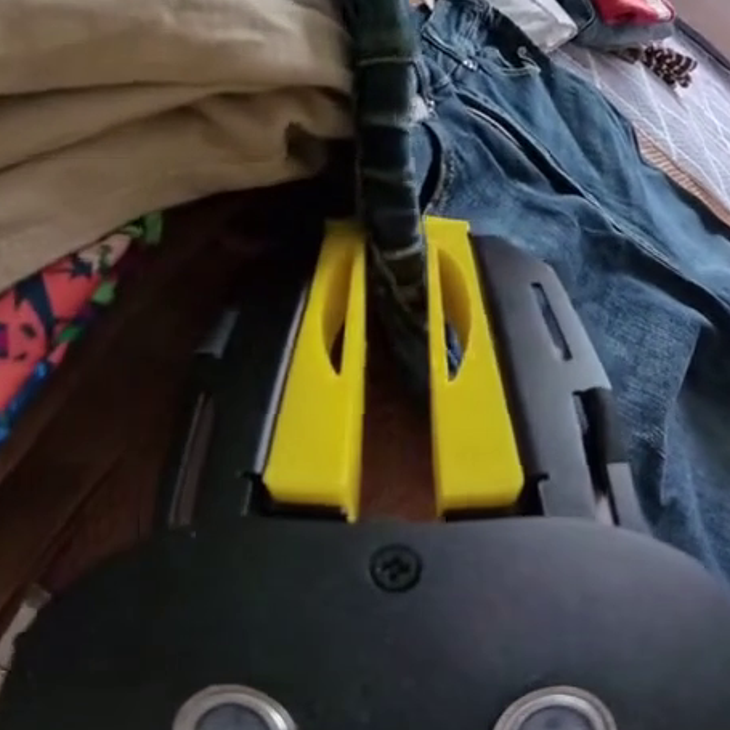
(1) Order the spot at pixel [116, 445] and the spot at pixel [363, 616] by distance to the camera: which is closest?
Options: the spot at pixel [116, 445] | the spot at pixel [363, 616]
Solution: the spot at pixel [363, 616]
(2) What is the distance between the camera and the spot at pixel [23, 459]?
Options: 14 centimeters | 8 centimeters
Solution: 14 centimeters
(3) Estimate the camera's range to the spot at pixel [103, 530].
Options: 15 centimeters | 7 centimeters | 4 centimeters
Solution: 15 centimeters
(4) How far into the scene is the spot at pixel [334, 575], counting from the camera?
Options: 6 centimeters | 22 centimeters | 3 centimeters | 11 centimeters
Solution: 6 centimeters
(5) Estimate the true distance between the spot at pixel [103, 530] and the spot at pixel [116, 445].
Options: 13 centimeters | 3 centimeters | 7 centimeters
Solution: 3 centimeters
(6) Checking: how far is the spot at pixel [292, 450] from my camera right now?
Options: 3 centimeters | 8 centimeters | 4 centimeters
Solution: 8 centimeters
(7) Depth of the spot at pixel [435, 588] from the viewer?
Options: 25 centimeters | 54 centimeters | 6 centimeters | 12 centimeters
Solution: 6 centimeters
